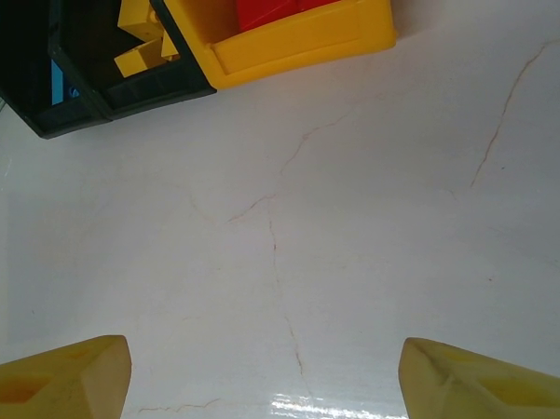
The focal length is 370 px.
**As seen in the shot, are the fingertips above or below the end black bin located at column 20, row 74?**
below

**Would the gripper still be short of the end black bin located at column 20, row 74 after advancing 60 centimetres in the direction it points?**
no

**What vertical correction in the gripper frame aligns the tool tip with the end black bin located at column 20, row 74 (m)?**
0.043 metres up

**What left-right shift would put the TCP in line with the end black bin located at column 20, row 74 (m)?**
0.242 metres to the left

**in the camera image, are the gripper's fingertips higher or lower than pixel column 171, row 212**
lower

